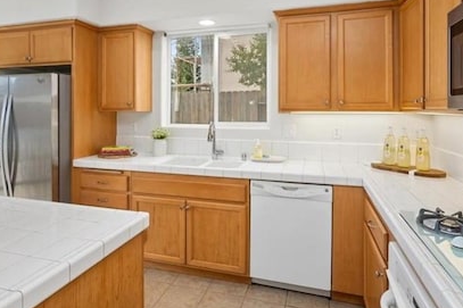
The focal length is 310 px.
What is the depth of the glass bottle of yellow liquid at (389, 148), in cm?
243.4
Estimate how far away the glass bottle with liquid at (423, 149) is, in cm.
217.4
